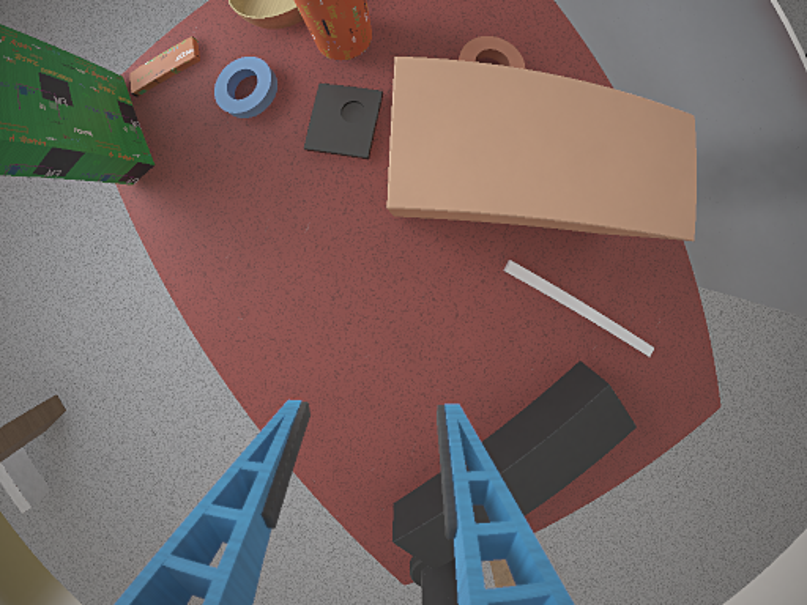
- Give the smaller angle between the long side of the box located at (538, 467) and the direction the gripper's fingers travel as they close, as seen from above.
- about 42°
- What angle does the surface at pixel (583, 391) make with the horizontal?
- about 90°
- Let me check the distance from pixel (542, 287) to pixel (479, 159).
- about 7 inches
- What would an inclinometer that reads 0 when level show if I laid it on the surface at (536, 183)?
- about 0°
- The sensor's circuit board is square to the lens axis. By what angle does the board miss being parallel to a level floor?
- about 11°
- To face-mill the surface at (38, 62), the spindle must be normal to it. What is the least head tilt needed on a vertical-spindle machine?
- about 90°
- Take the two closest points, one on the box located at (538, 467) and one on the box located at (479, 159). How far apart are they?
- about 5 inches
